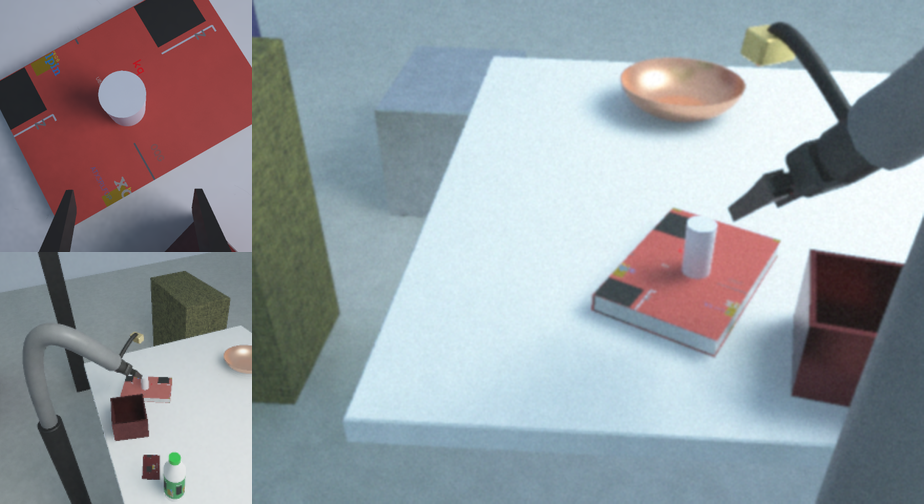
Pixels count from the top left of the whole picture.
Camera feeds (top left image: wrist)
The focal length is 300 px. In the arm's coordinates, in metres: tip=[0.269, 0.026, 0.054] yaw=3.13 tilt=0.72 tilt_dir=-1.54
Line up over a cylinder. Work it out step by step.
Cylinder: pixel (123, 97)
Going straight down, the gripper lands at: (138, 178)
Error right in the image ≈ -0.008 m
Error up in the image ≈ 0.053 m
Image right, in the arm's axes = (cos(yaw), sin(yaw)) = (cos(3.13), sin(3.13)) = (-1.000, 0.012)
Image up, in the arm's axes = (-sin(yaw), cos(yaw)) = (-0.012, -1.000)
Move = error right × image right + error up × image up = -0.008 × (-1.000, 0.012) + 0.053 × (-0.012, -1.000) = (0.007, -0.053) m
New position = tip + move = (0.269, 0.026) + (0.007, -0.053) = (0.276, -0.027) m
Length of the move = √(0.007² + (-0.053)²) = 0.053 m
Lined up before moving (within 0.02 m)? 0.053 ≥ 0.02, so no
